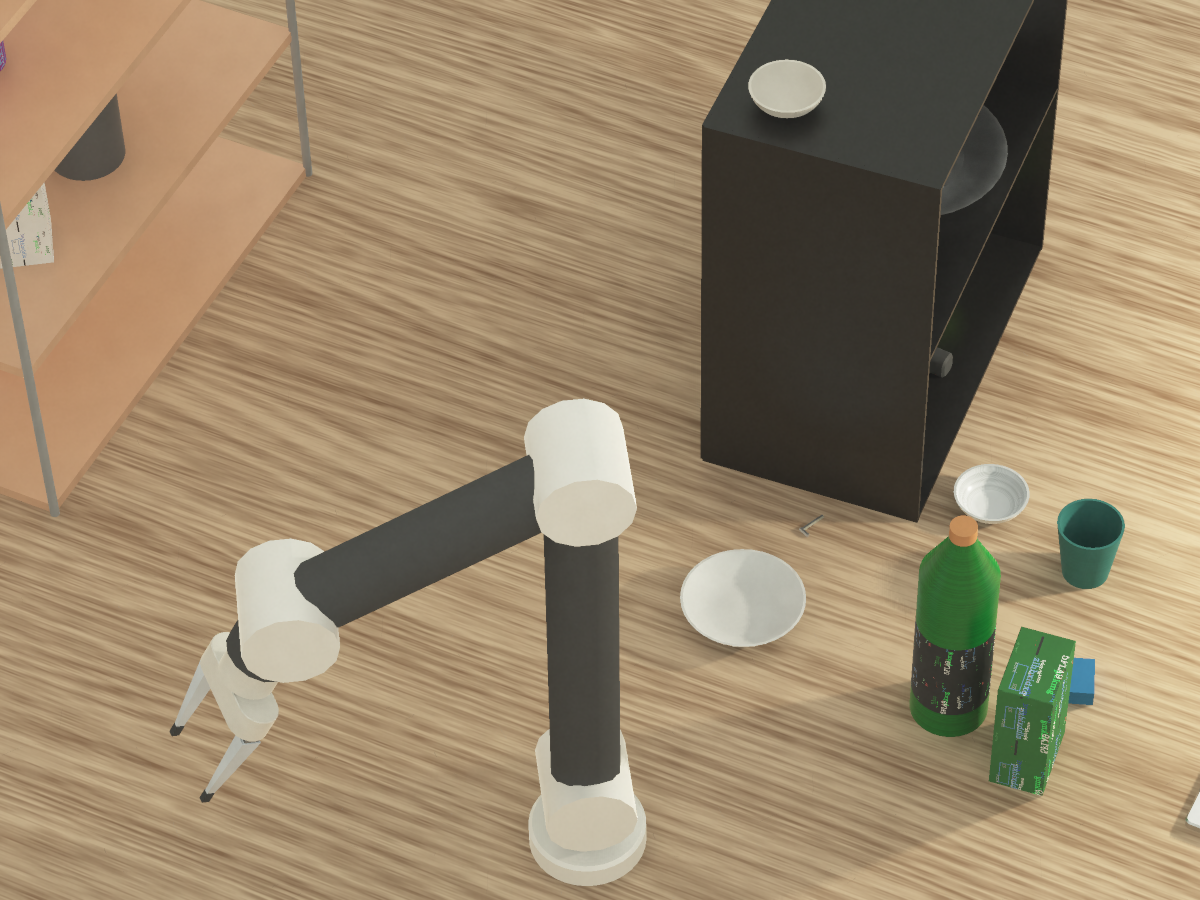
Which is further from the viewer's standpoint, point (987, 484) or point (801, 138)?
point (987, 484)

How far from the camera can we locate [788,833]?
13.524ft

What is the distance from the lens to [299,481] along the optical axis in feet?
14.68

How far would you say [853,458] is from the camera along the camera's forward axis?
4376 millimetres

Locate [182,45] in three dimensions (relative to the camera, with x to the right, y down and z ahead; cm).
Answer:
(-51.2, -49.6, 462.2)

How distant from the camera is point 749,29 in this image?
498.9cm

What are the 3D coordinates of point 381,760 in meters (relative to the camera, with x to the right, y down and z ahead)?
(-0.243, 0.346, 4.198)

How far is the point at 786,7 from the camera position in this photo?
4.20 metres

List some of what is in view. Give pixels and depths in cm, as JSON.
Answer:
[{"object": "block", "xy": [1082, 682], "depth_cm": 422.7}]

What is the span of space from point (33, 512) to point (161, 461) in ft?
0.54

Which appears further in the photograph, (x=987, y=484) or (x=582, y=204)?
(x=582, y=204)

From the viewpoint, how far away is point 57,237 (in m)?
4.40

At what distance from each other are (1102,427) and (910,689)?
48.5 cm

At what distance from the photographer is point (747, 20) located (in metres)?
5.00

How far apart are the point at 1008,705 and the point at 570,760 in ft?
1.58

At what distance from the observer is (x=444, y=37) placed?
16.367 feet

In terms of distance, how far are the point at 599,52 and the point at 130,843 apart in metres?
1.37

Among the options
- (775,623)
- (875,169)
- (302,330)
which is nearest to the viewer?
(875,169)
